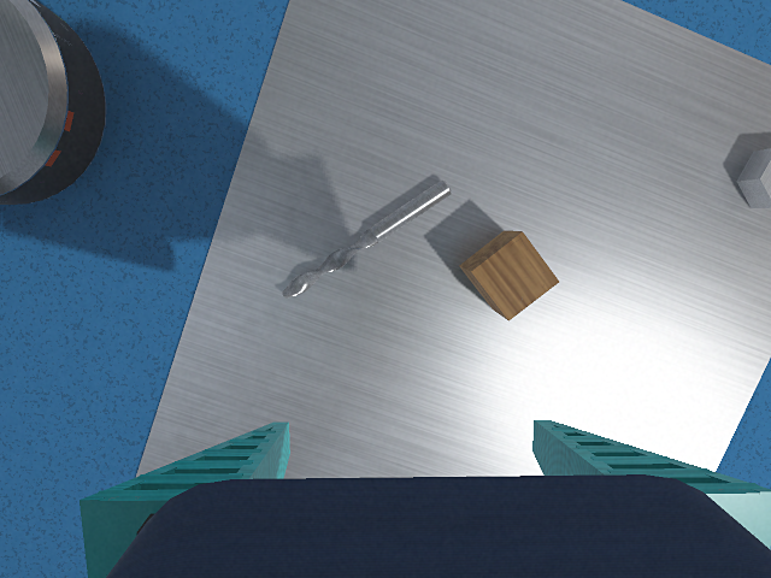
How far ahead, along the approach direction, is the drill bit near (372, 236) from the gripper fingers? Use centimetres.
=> 8.2
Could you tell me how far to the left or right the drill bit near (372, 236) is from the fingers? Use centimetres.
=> 1.2 left
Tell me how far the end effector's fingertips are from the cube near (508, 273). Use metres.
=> 0.086
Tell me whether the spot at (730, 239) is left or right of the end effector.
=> right
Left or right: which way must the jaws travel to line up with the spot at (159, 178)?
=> left
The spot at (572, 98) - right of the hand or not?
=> yes
